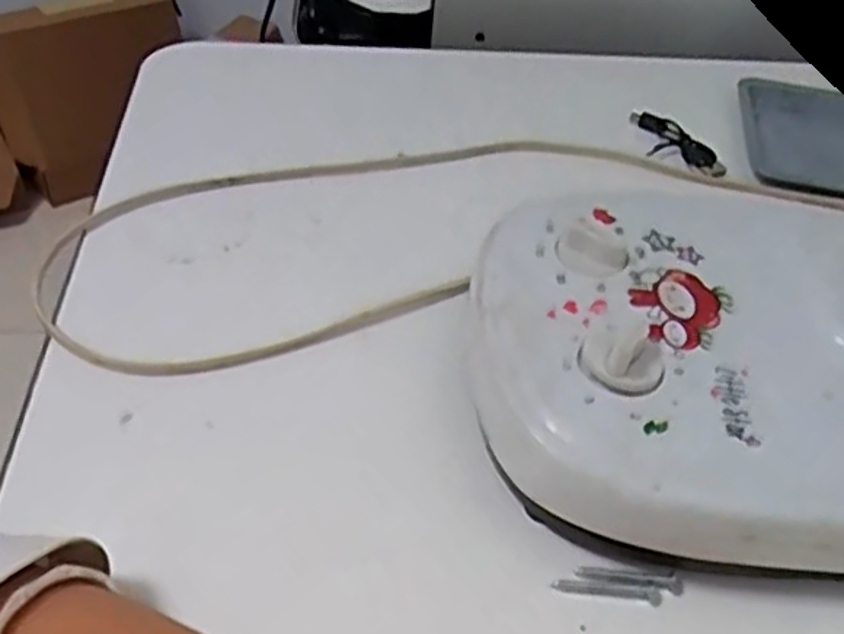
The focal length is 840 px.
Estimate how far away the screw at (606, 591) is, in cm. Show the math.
Edge pixels: (552, 582), (661, 598)
Real size ~ 3.8 cm
Apparent size = sqrt((661 - 552)**2 + (598 - 582)**2) = 110 px
Depth = focal length * real size / apparent size = 840 * 3.8 / 110 = 29.0 cm
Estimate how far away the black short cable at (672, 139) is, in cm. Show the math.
Edge pixels: (630, 115), (725, 175)
Real size ~ 6.9 cm
Apparent size = sqrt((725 - 630)**2 + (175 - 115)**2) = 112 px
Depth = focal length * real size / apparent size = 840 * 6.9 / 112 = 51.8 cm
